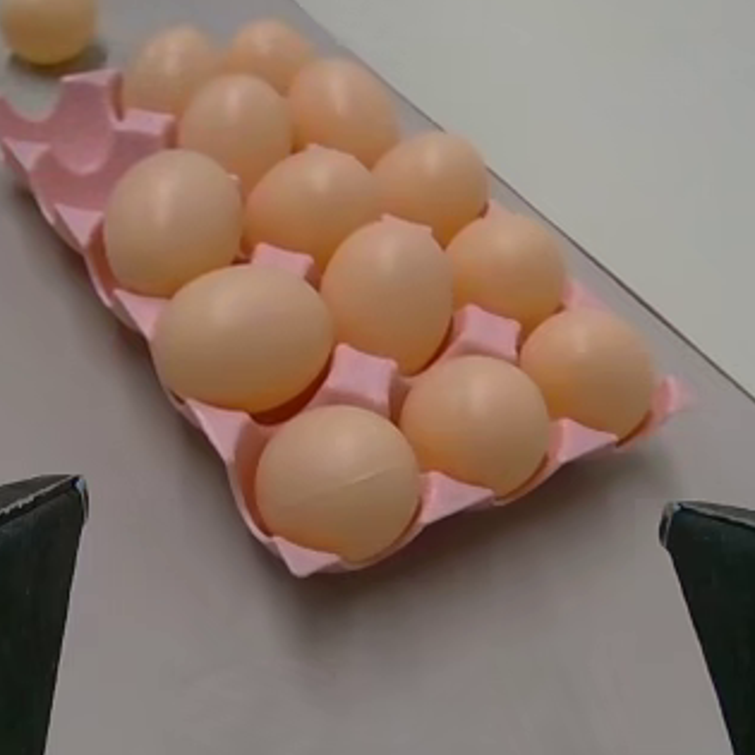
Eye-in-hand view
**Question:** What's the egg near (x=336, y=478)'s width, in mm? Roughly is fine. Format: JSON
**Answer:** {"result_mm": 40}

